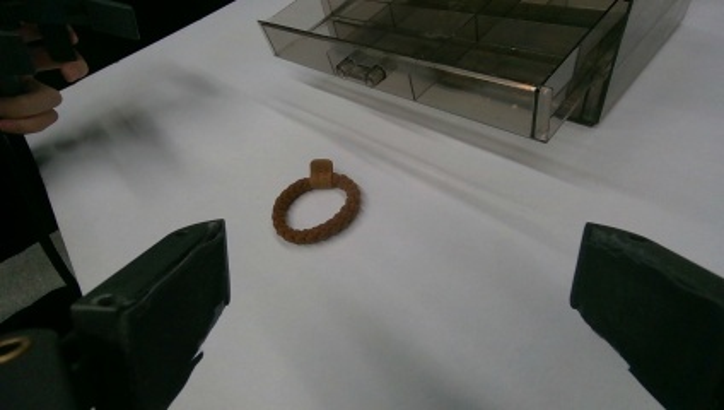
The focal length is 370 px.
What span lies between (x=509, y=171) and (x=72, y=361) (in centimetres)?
20.6

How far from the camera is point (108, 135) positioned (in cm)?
36.3

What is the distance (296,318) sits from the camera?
0.182 m

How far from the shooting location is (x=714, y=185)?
173 mm

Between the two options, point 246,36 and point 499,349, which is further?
point 246,36

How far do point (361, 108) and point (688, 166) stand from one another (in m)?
0.202

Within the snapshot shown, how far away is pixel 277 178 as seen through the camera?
257 mm

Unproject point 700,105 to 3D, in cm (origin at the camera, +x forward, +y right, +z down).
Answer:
(20.7, 19.0, -5.6)

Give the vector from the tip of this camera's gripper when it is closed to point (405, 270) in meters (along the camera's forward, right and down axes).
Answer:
(0.072, 0.013, 0.026)

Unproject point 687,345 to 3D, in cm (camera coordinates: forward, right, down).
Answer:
(6.4, 5.6, 2.4)

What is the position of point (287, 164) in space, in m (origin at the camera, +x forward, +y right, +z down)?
(0.263, -0.052, -0.028)

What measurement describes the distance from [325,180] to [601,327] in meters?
0.174

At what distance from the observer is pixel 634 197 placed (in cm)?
17.9

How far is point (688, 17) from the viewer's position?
10.18 inches

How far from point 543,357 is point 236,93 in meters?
0.332

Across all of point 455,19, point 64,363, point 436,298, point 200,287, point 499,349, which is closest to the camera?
point 64,363

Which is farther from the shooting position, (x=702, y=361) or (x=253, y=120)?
(x=253, y=120)

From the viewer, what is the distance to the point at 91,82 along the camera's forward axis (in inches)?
18.61

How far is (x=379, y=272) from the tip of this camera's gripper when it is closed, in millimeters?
80

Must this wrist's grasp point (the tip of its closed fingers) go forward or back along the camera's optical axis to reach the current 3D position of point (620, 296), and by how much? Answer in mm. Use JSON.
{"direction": "back", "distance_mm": 36}

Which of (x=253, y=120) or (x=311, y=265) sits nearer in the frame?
(x=311, y=265)

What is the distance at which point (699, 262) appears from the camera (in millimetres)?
152

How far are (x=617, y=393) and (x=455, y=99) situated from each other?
143 mm

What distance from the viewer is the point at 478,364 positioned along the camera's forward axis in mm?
148

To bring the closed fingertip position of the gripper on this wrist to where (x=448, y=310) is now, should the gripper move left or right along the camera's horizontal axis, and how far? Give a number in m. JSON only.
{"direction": "right", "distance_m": 0.030}

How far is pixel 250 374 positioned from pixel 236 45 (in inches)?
15.36

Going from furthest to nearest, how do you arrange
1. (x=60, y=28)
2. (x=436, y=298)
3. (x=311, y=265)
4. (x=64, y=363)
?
(x=60, y=28) → (x=311, y=265) → (x=436, y=298) → (x=64, y=363)
